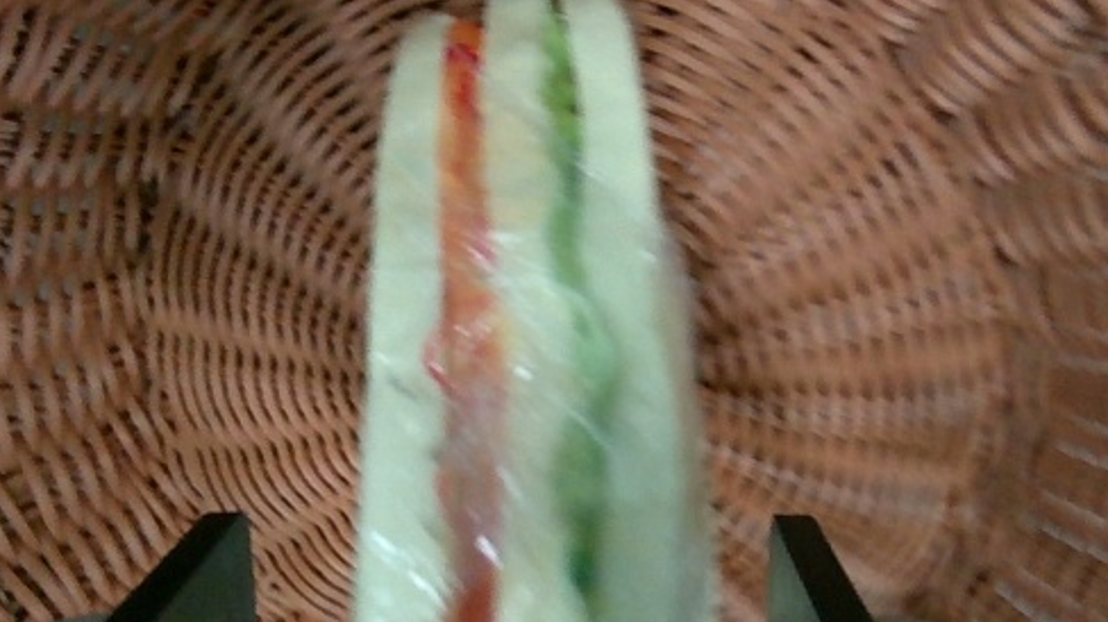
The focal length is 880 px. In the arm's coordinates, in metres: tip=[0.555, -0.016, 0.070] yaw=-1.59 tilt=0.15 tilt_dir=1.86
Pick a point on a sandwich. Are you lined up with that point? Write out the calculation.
Sandwich: at (530, 396)
Going straight down, the gripper lands at: (517, 527)
Offset right in the picture ≈ 0.007 m
Offset up in the picture ≈ 0.035 m
Picture right, in the arm's axes = (cos(yaw), sin(yaw)) = (cos(-1.59), sin(-1.59)) = (-0.019, -1.000)
Picture up, in the arm's axes = (-sin(yaw), cos(yaw)) = (1.000, -0.019)
Move = offset right × picture right + offset up × picture up = 0.007 × (-0.019, -1.000) + 0.035 × (1.000, -0.019) = (0.035, -0.008) m
New position = tip + move = (0.555, -0.016) + (0.035, -0.008) = (0.590, -0.024) m
Distance to move = √(0.035² + (-0.008)²) = 0.036 m
Lined up (within 0.02 m)? 0.036 ≥ 0.02, so no
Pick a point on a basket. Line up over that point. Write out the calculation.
Basket: at (941, 212)
Going straight down, the gripper lands at: (517, 527)
Offset right in the picture ≈ 0.085 m
Offset up in the picture ≈ 0.052 m
Picture right, in the arm's axes = (cos(yaw), sin(yaw)) = (cos(-1.59), sin(-1.59)) = (-0.019, -1.000)
Picture up, in the arm's axes = (-sin(yaw), cos(yaw)) = (1.000, -0.019)
Move = offset right × picture right + offset up × picture up = 0.085 × (-0.019, -1.000) + 0.052 × (1.000, -0.019) = (0.050, -0.086) m
New position = tip + move = (0.555, -0.016) + (0.050, -0.086) = (0.605, -0.102) m
Distance to move = √(0.050² + (-0.086)²) = 0.099 m
Lined up already (within 0.02 m)? 0.099 ≥ 0.02, so no
